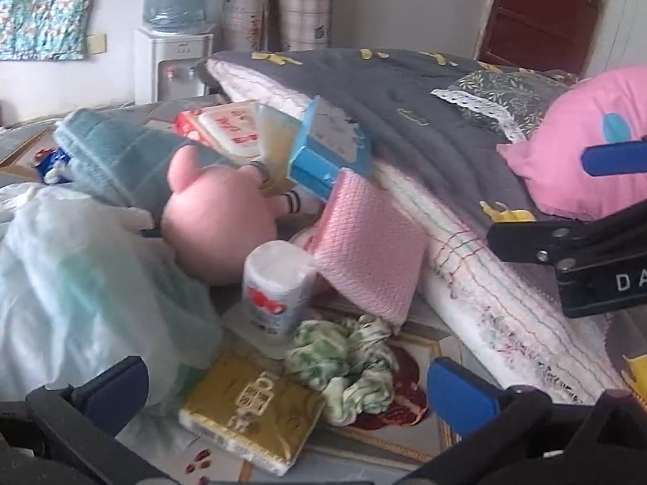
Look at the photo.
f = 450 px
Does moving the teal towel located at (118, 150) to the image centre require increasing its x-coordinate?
yes
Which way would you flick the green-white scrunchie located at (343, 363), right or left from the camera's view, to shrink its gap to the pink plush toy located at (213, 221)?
left
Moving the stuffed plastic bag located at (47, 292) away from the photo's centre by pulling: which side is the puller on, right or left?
left
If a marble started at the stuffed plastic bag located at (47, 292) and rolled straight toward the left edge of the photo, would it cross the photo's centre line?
no
